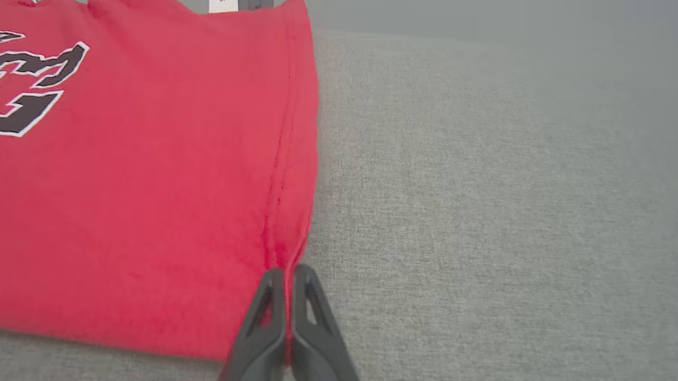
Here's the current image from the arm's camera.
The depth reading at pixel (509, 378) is 13.5 centimetres.
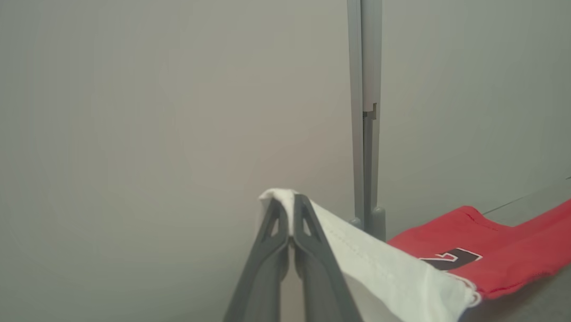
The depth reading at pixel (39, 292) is 40.6 centimetres.
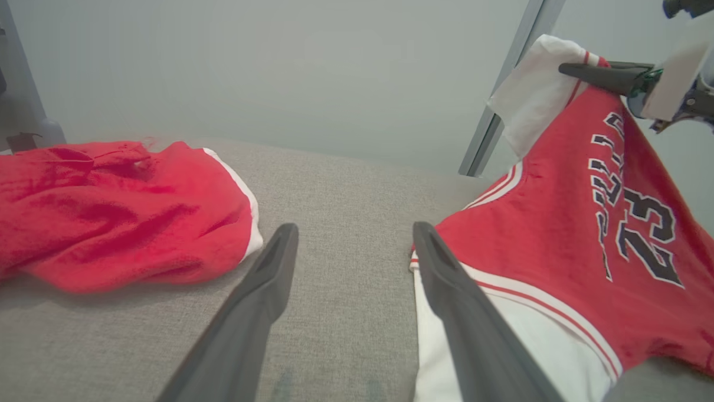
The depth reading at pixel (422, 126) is 66.6 centimetres.
